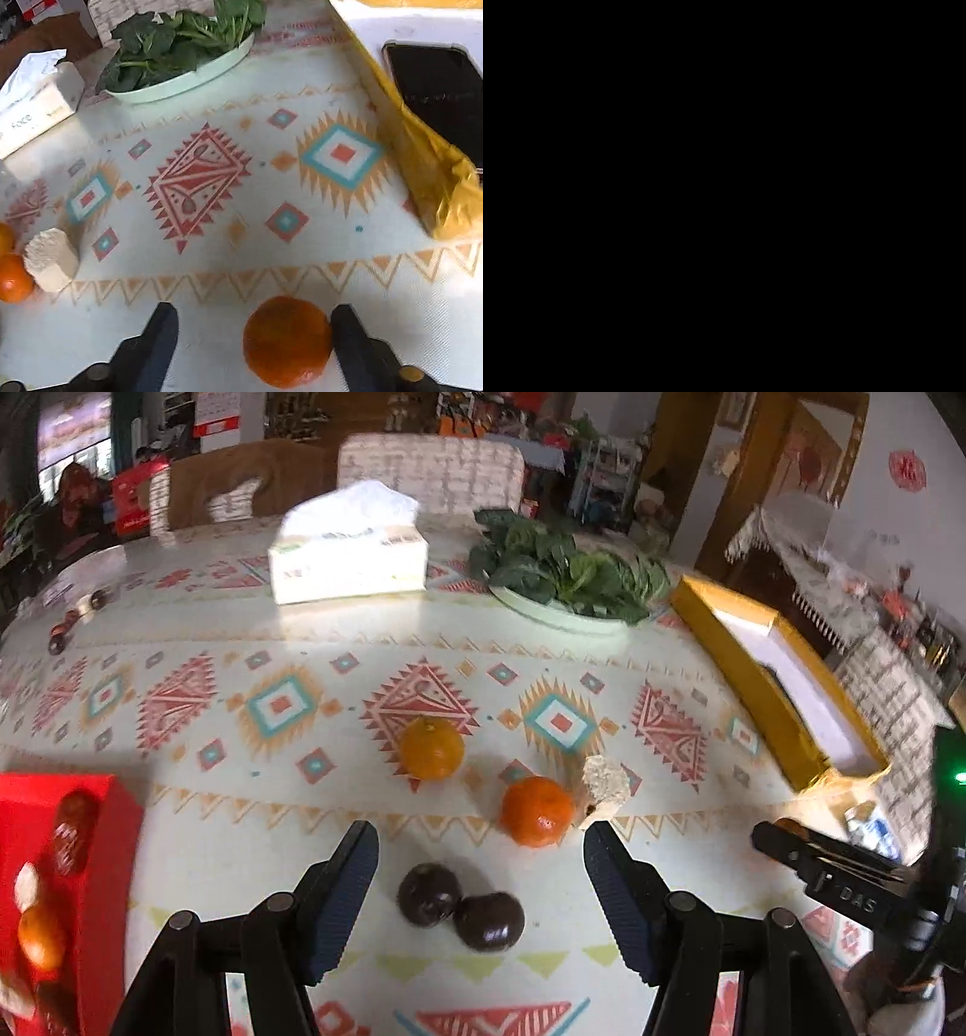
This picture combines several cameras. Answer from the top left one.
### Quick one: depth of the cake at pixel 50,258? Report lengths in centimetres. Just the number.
16.6

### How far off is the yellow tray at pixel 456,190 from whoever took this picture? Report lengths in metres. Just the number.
0.100

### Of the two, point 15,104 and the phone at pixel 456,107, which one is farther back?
point 15,104

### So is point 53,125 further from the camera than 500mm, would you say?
nope

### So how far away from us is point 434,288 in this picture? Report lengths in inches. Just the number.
4.6

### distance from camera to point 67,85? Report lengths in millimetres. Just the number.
352

